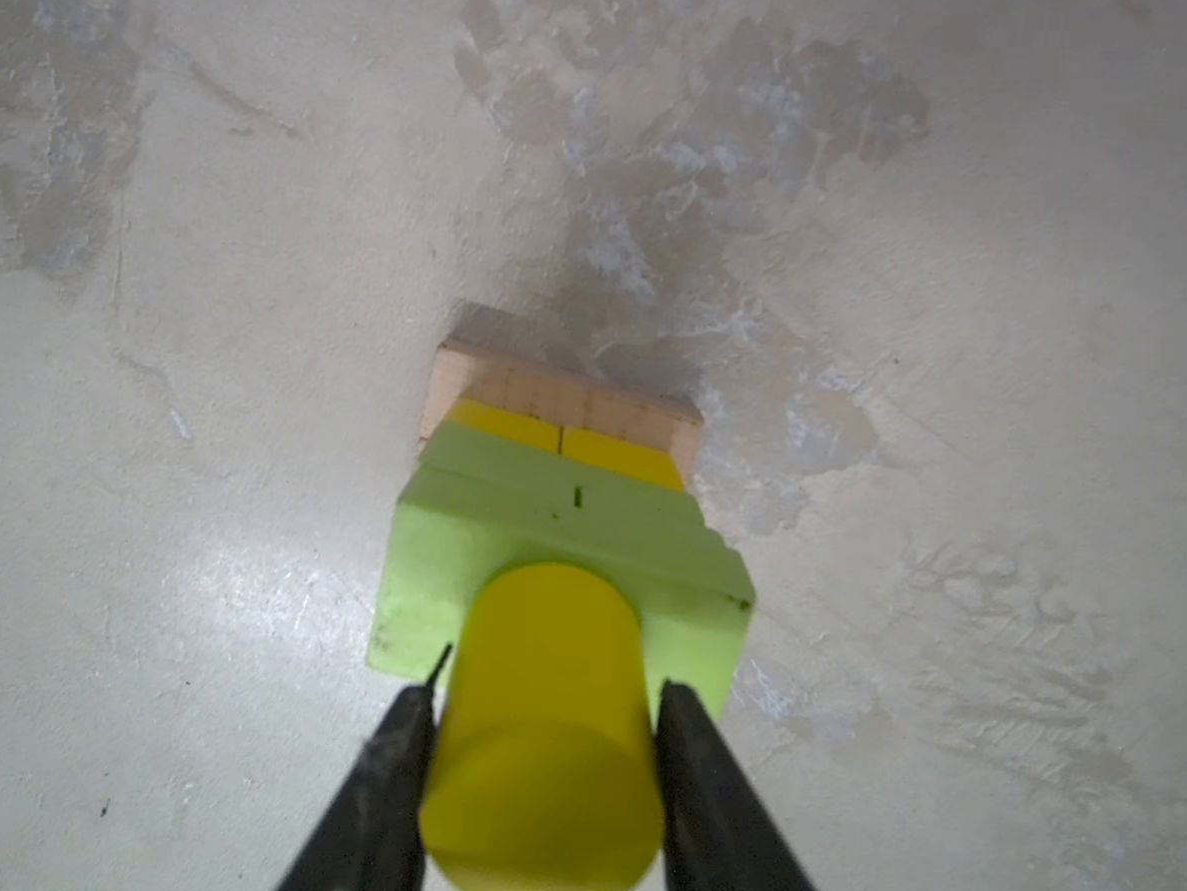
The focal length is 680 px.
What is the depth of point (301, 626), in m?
0.21
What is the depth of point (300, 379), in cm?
20.1
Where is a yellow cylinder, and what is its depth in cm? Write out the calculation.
Pixel: (540, 816)
Endpoints: (441, 718), (653, 767)
Span in pixels = sqrt((653 - 441)**2 + (767 - 718)**2) = 218 px
Real span ~ 2.6 cm
Depth = focal length * real span / span in pixels = 680 * 2.6 / 218 = 8.1 cm
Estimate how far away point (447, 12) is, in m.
0.18
